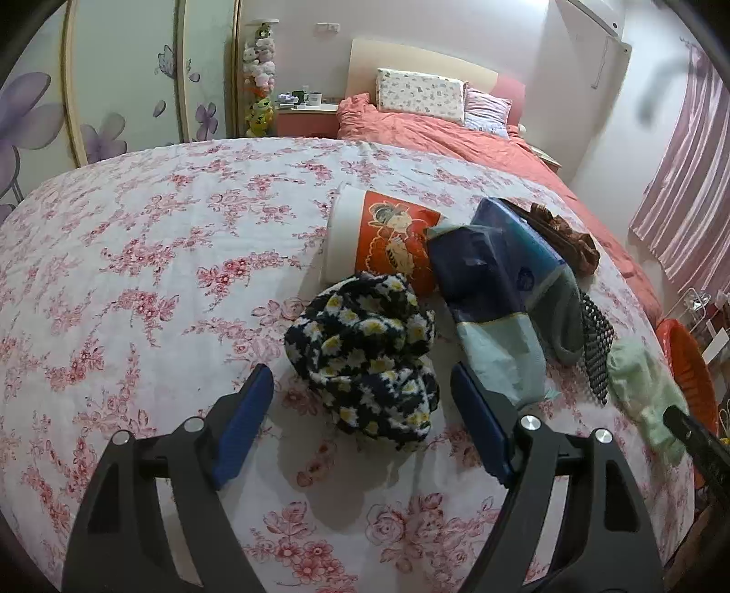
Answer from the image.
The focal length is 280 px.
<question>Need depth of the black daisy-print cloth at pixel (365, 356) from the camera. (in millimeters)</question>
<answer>Looks like 99mm.</answer>
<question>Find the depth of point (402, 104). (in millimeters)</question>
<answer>The camera is 1566mm from point (402, 104).</answer>
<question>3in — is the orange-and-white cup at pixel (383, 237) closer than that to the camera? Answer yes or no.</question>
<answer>no</answer>
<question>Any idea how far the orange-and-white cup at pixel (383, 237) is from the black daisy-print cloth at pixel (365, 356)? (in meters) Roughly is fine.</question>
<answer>Roughly 0.07m in a straight line.</answer>
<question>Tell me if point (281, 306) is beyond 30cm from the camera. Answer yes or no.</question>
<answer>no</answer>
